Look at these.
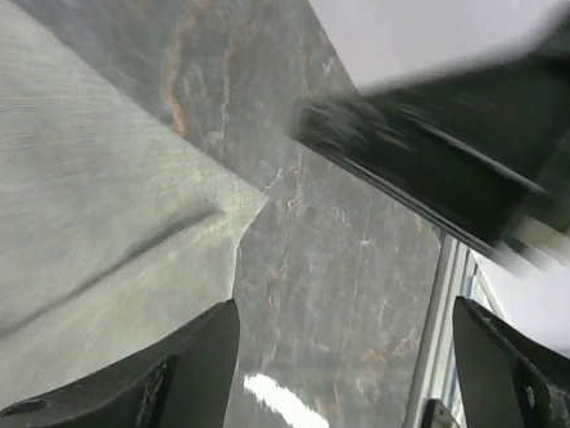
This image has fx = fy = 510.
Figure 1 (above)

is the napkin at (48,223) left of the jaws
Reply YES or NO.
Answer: YES
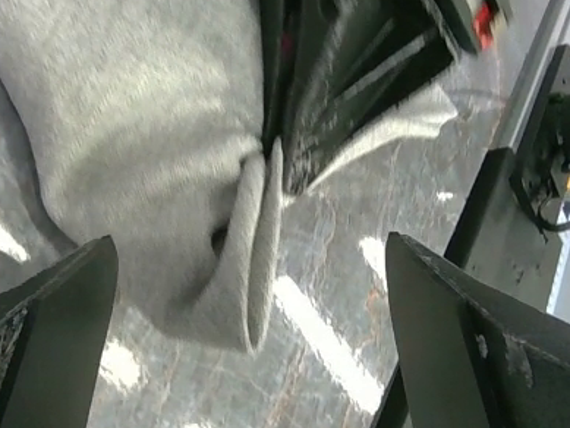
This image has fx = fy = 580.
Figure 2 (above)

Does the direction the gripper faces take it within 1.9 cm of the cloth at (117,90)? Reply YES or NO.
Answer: NO
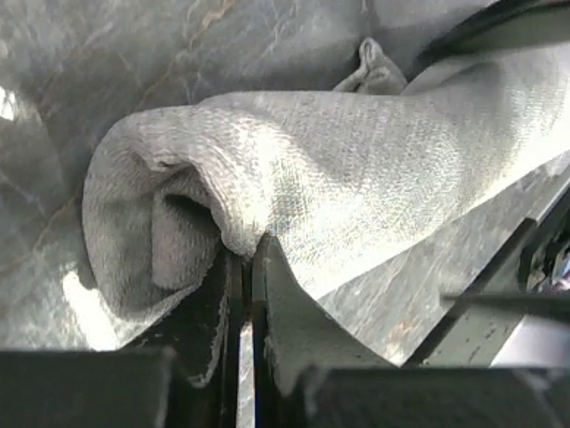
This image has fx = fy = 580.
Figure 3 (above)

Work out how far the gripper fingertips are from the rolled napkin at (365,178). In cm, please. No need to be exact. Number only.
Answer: 4
